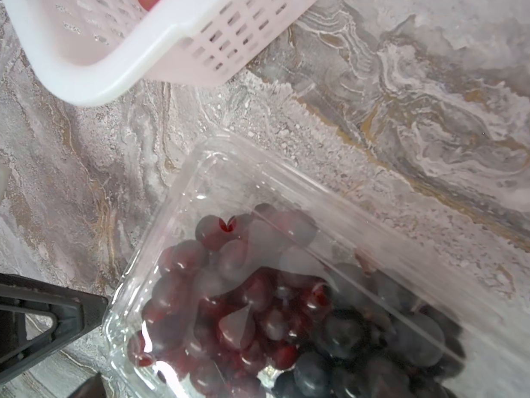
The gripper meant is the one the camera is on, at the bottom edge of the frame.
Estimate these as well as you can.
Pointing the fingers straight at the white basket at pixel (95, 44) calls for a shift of 6.6 cm to the left and 9.9 cm up.
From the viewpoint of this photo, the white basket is 13.5 cm away.
